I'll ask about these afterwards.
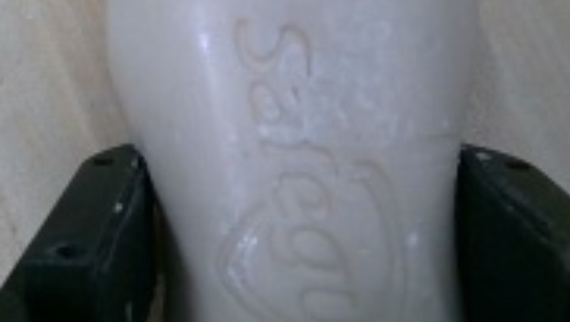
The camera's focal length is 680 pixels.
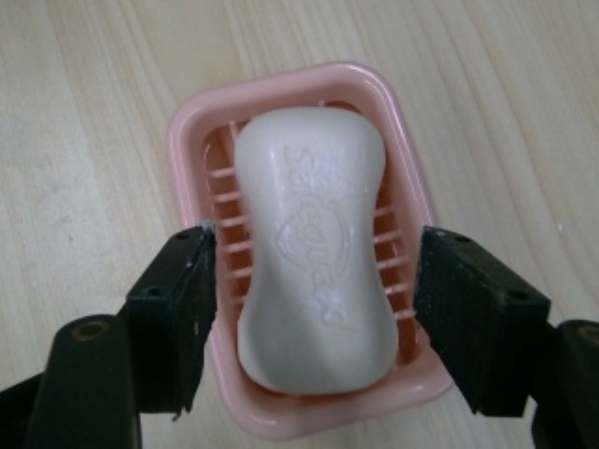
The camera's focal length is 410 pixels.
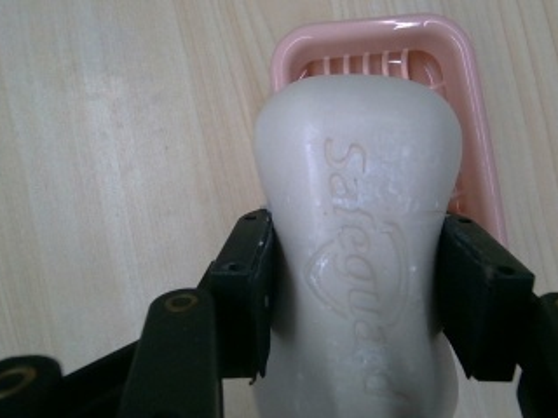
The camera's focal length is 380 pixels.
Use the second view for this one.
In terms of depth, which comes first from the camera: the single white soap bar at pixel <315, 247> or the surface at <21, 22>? The single white soap bar at pixel <315, 247>
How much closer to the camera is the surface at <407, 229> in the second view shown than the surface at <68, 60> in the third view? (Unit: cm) 3 centimeters
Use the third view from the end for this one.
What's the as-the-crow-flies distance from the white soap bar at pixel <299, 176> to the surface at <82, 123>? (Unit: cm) 5 centimeters
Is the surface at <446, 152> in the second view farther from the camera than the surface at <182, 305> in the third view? Yes
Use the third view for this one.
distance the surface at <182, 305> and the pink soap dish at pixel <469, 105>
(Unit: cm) 14 centimeters
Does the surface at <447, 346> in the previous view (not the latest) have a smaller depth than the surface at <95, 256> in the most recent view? Yes
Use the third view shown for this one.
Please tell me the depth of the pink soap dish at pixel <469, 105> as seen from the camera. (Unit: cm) 15 centimeters
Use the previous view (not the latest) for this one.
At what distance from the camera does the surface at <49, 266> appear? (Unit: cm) 16 centimeters
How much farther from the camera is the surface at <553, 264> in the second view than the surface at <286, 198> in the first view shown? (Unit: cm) 10 centimeters
